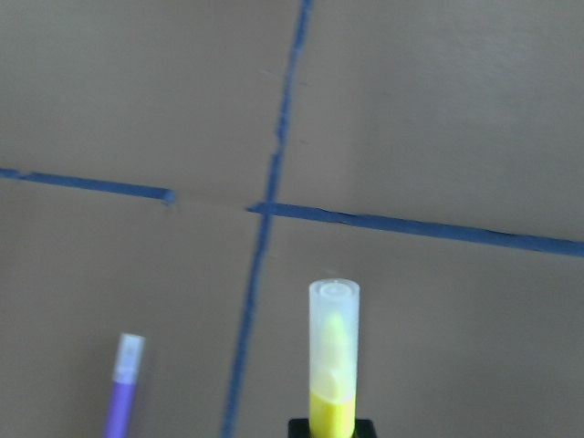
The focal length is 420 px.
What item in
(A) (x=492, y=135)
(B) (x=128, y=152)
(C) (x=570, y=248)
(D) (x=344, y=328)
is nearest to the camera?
(D) (x=344, y=328)

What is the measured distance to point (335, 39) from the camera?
1.152ft

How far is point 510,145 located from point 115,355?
0.347 m

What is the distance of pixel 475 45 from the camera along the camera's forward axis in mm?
315

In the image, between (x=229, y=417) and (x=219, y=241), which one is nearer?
(x=229, y=417)

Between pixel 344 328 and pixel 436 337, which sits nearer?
pixel 344 328

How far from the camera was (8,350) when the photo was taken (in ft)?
1.262

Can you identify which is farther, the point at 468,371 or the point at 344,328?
the point at 468,371

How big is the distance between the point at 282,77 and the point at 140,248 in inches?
7.53

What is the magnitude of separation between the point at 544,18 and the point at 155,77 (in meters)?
0.327

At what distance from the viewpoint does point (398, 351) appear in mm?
288

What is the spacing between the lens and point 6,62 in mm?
466

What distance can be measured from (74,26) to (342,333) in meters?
0.467

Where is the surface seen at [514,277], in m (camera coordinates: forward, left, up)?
(0.277, -0.145, -0.040)

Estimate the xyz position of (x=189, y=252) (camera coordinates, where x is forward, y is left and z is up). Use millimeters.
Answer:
(351, 86, -29)

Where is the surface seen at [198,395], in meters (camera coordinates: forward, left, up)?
(0.324, 0.073, -0.137)

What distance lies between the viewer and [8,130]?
0.444 m

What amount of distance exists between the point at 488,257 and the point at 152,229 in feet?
0.875

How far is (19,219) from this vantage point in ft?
1.358

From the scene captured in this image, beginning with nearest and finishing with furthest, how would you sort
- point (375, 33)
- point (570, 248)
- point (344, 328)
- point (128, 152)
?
point (344, 328)
point (570, 248)
point (375, 33)
point (128, 152)

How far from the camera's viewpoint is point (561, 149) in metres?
0.284

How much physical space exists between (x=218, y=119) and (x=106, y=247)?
0.499 ft

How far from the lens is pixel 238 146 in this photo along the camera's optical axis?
357 mm
